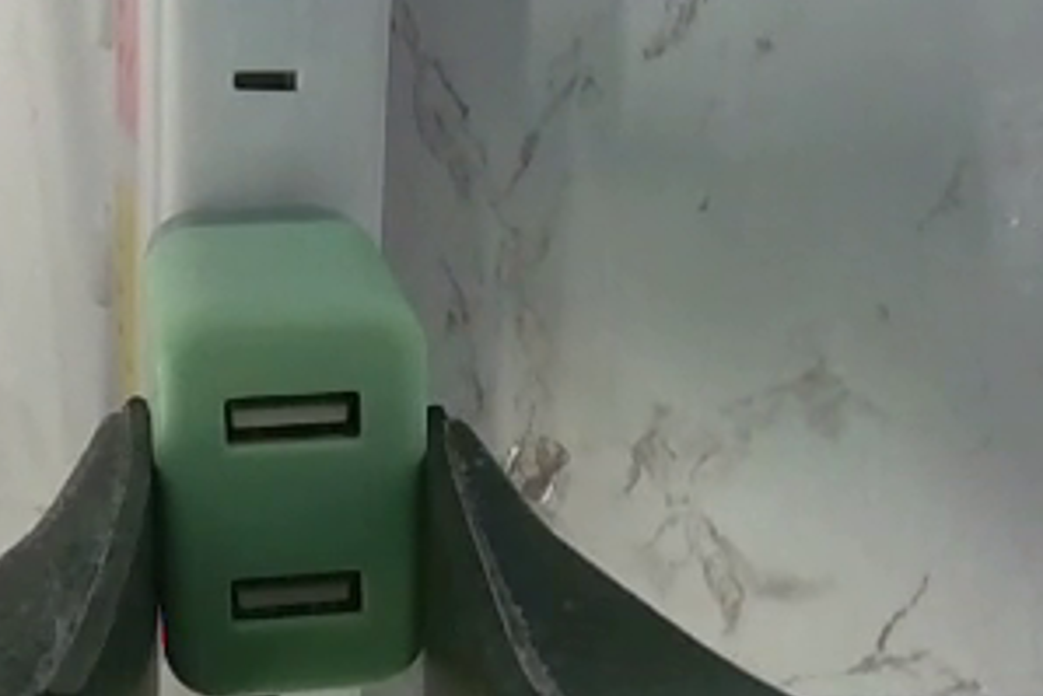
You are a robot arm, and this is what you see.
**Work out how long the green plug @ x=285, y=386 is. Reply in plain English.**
I'd guess 4.9 cm.

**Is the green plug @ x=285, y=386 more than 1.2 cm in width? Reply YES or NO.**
YES

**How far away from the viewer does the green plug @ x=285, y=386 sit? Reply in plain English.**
Roughly 12.6 cm.

